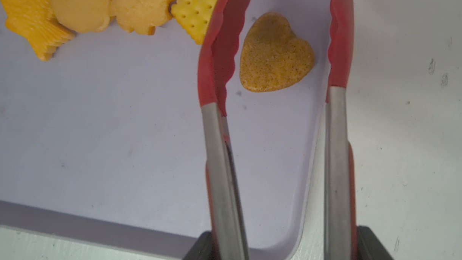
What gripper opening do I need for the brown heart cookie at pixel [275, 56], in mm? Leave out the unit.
49

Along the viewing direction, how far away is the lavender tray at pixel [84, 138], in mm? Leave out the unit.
189

